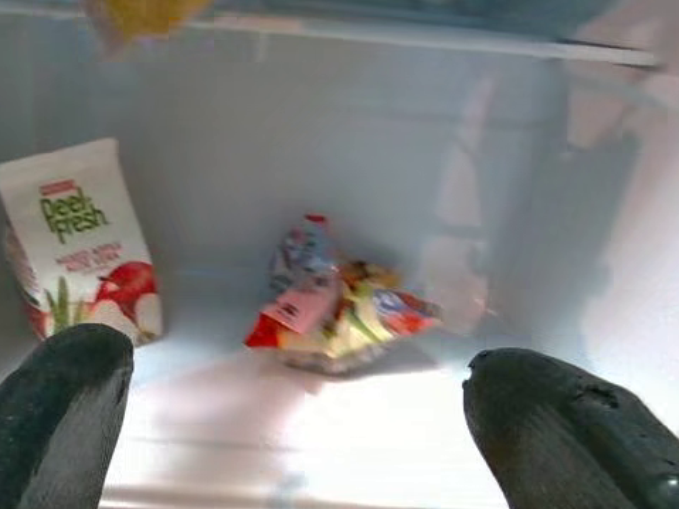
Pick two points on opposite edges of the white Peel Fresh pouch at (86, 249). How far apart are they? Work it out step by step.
True size ≈ 7.2 cm
Opposite edges: (13, 268), (142, 236)
Size in the image = √((142 - 13)² + (268 - 236)²) = 133 px
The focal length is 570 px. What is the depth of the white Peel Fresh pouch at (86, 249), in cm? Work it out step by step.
Depth = focal length · true size / size in the image = 570 · 7.2 / 133 = 30.9 cm
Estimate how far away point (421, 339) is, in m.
0.366
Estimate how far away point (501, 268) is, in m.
0.392
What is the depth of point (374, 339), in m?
0.318
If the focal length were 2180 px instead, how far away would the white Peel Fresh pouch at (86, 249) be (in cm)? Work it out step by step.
Depth = focal length · true size / size in the image = 2180 · 7.2 / 133 = 118.0 cm
